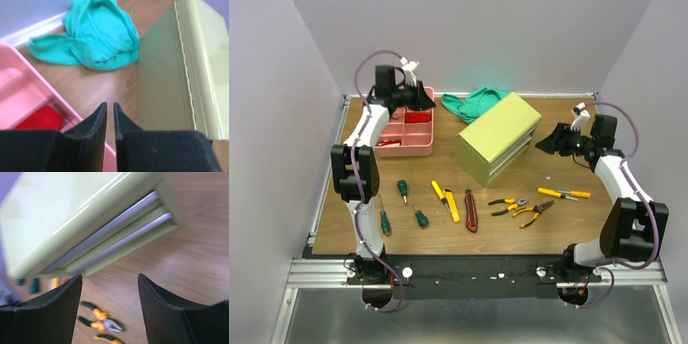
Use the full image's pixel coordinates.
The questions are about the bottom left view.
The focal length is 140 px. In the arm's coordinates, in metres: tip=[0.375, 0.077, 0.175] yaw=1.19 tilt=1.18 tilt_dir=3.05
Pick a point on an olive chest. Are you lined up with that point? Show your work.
Olive chest: pixel (71, 211)
Where the gripper would land if lowered vertically: (159, 282)
Error right in the picture ≈ -0.036 m
Error up in the picture ≈ 0.078 m
Picture right, in the arm's axes = (cos(yaw), sin(yaw)) = (cos(1.19), sin(1.19)) = (0.372, 0.928)
Picture up, in the arm's axes = (-sin(yaw), cos(yaw)) = (-0.928, 0.372)
Move = error right × picture right + error up × picture up = -0.036 × (0.372, 0.928) + 0.078 × (-0.928, 0.372) = (-0.086, -0.004) m
New position = tip + move = (0.375, 0.077) + (-0.086, -0.004) = (0.289, 0.073) m
Length of the move = √((-0.086)² + (-0.004)²) = 0.086 m
Lined up (within 0.02 m)? 0.086 ≥ 0.02, so no
